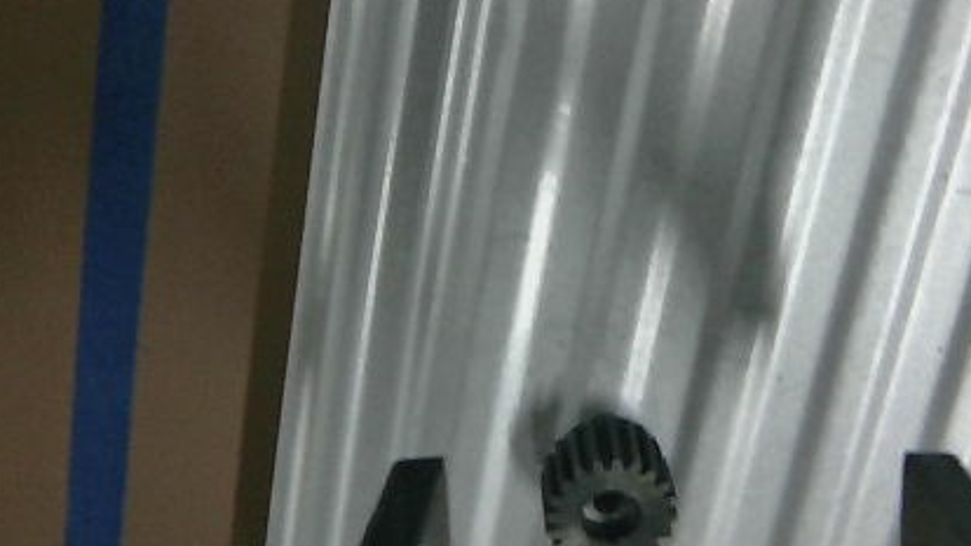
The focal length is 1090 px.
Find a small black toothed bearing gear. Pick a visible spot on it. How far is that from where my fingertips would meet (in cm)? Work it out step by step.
Where the fingertips would meet: pixel (671, 507), depth ≈ 16.0 cm
Small black toothed bearing gear: pixel (603, 479), depth ≈ 17.1 cm
Ahead = object depth - fingertip depth = 17.1 - 16.0 = 1.1 cm
Right of the fingertips ≈ -1.0 cm
Down from the fingertips ≈ -0.1 cm
Distance = √(ahead² + right² + down²) = √(1.1² + (-1.0)² + (-0.1)²) = 1.5 cm
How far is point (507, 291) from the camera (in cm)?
17.6
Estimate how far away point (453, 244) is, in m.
0.173
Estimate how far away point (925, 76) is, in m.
0.166
